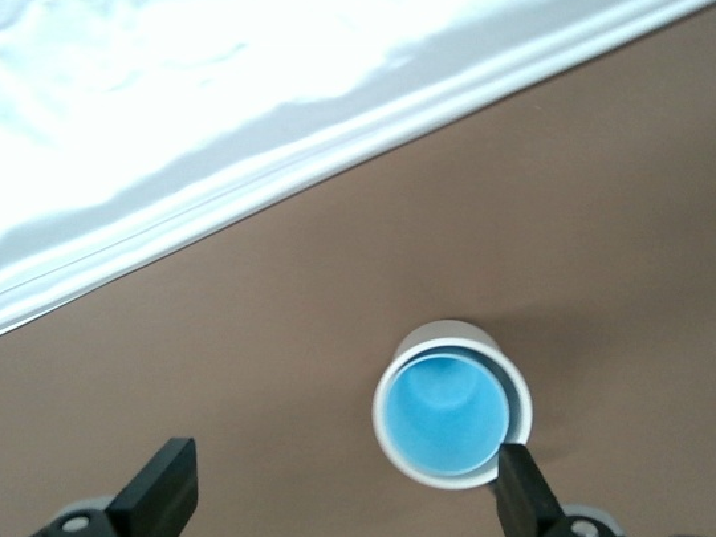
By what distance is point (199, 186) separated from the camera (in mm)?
395

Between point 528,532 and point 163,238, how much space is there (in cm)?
35.6

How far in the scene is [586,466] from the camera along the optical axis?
0.378 metres

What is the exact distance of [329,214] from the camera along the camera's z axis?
15.41 inches

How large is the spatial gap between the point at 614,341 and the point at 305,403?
0.239 meters

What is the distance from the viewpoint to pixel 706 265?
35.3 centimetres

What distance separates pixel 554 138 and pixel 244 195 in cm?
23.1

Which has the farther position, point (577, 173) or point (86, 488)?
point (86, 488)

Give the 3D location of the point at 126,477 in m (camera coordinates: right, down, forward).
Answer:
(-0.194, 0.176, 0.437)

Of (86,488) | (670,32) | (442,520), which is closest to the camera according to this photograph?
(670,32)

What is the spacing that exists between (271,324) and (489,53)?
10.14 inches

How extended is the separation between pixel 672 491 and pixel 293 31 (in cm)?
44.3

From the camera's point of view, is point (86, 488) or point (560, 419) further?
point (86, 488)

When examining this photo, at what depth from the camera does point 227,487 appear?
1.390 ft

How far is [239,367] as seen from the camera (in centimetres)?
41.3

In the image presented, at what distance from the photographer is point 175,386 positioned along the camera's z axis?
422mm

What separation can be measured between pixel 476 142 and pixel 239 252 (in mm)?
198

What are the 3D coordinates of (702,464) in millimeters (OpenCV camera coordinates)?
(255, 145, 365)

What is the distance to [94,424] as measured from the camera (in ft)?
1.433

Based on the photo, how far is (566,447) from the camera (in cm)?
37.9

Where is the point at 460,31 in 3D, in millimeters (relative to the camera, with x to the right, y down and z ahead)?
(73, -168, 361)

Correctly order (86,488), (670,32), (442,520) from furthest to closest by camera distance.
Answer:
(86,488) > (442,520) > (670,32)
